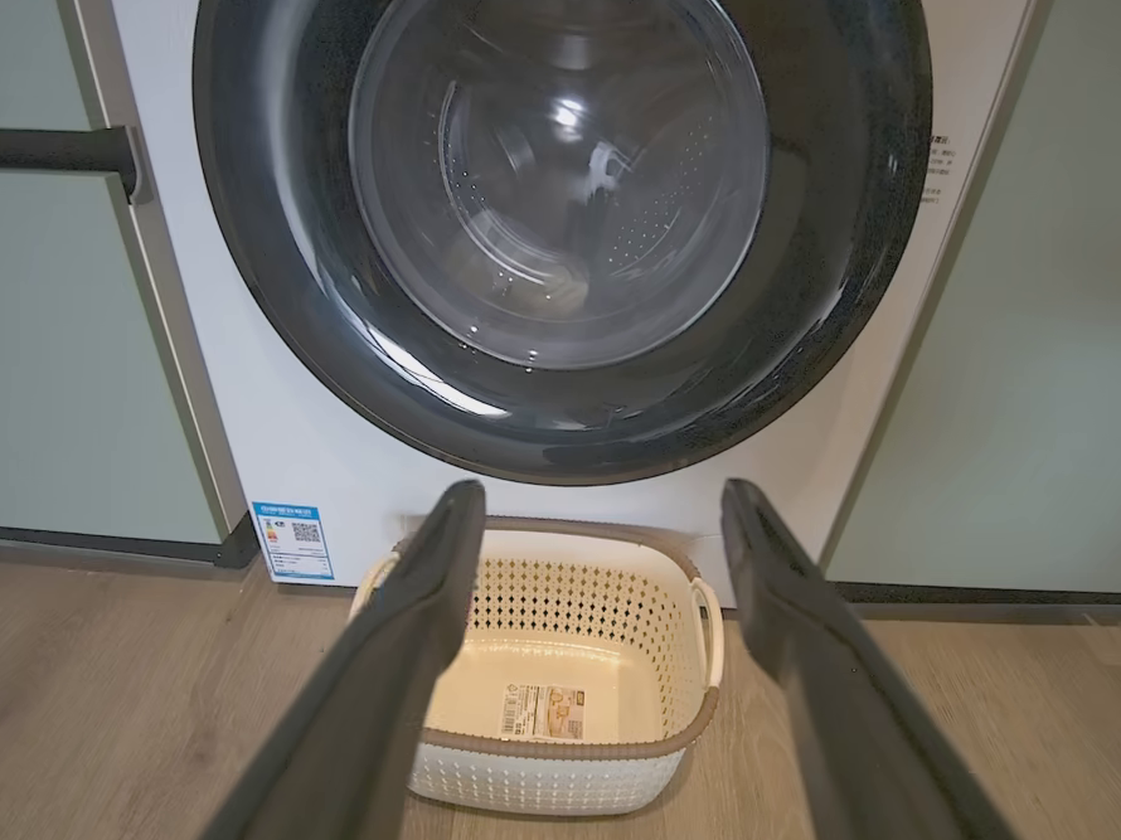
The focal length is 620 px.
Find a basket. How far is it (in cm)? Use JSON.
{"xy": [574, 695], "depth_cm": 62.1}
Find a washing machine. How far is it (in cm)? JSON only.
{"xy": [558, 192], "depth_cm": 46.1}
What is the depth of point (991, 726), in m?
0.63
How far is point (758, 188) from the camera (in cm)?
41.9
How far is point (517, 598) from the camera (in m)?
0.66
